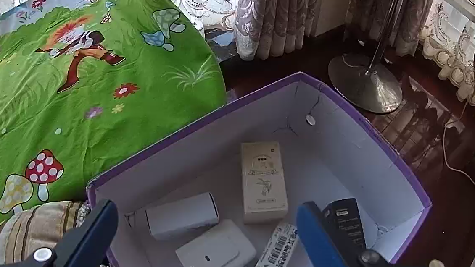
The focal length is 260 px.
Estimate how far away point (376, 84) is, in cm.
110.3
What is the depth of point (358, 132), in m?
0.28
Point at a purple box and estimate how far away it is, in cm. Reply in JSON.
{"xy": [364, 164], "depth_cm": 29.4}
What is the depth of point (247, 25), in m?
1.02
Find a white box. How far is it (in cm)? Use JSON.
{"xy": [183, 215], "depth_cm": 29.8}
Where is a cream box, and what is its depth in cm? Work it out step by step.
Location: (264, 181)
Endpoints: (241, 183), (284, 180)
Size in pixels = sqrt((284 - 241)^2 + (183 - 180)^2) = 43 px
Actual size: about 5.3 cm
Distance = focal length * actual size / size in pixels = 260 * 5.3 / 43 = 32.0 cm
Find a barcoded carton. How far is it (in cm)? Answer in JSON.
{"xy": [278, 252], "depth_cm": 27.6}
